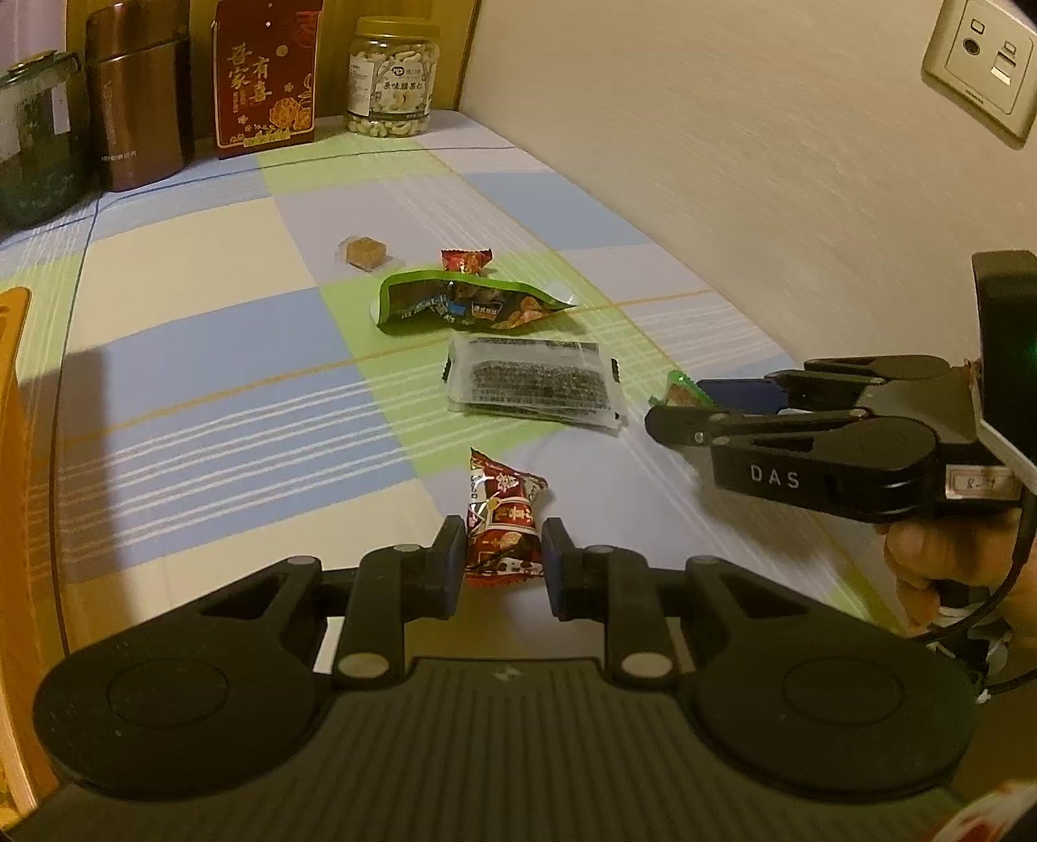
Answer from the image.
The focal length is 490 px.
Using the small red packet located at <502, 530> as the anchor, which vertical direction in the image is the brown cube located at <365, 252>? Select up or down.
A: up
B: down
A
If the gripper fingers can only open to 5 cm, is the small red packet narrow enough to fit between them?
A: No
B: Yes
B
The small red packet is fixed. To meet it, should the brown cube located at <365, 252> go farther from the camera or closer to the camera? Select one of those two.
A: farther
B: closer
B
